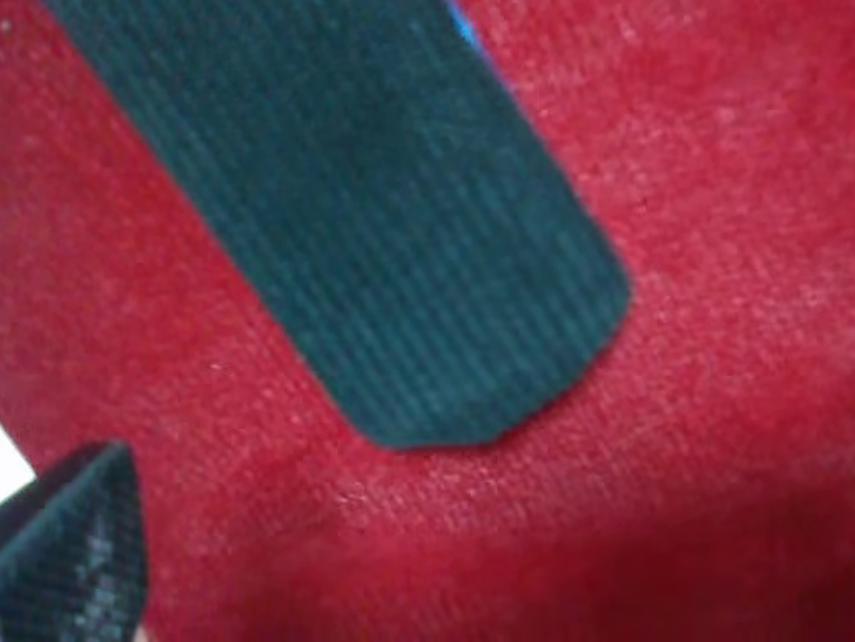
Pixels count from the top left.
TCP to the red cloth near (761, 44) along tool axis	0.079 m
TCP lateral offset to the red cloth	0.043 m right
vertical error from the gripper axis to the red cloth, wrist view	0.040 m up
